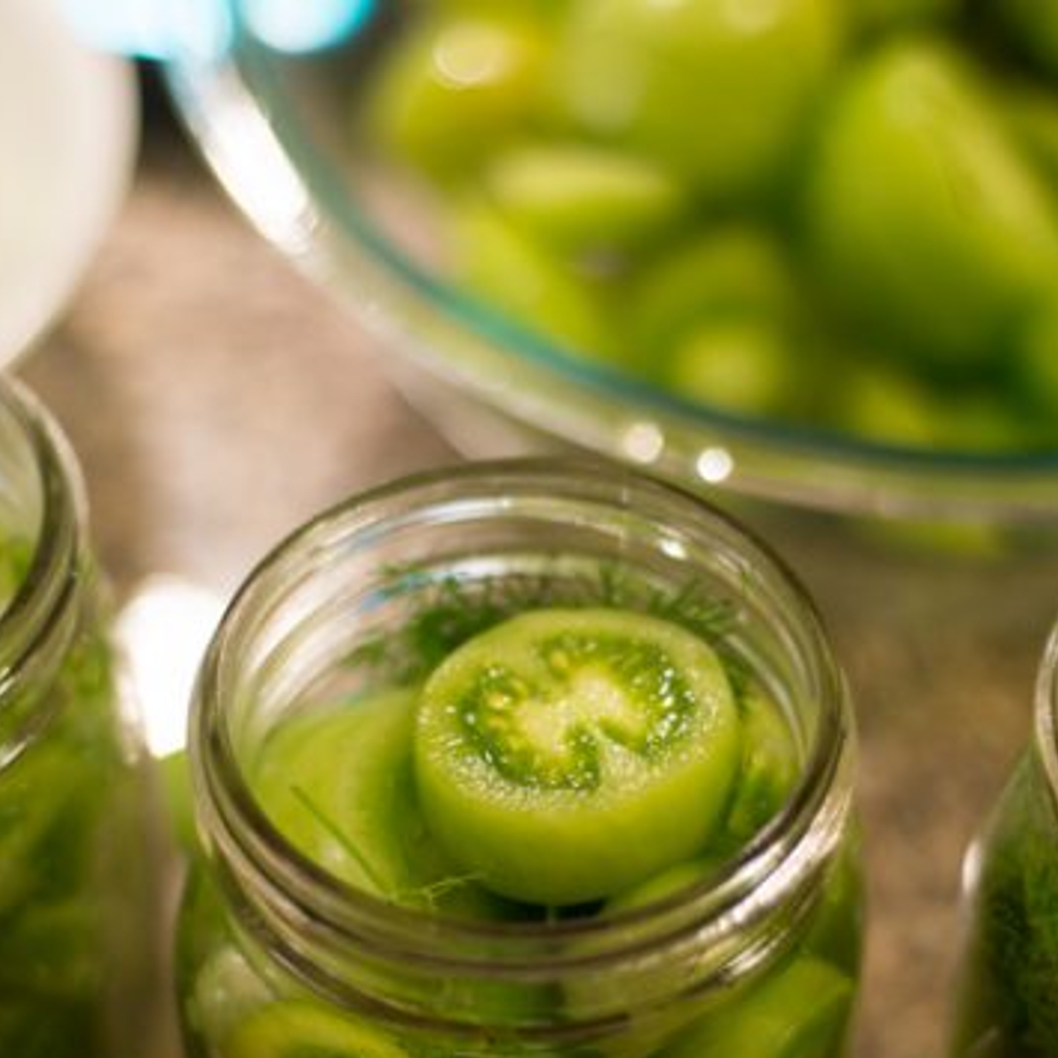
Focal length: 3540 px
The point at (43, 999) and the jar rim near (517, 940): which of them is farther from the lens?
The point at (43, 999).
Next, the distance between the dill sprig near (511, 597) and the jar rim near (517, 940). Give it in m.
Close to 0.071 m.
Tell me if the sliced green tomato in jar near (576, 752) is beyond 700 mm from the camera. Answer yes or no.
No
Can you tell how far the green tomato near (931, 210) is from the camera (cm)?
It's roughly 59.0 cm from the lens.
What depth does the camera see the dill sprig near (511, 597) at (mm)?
Close to 452 mm.
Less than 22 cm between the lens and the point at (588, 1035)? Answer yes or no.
No
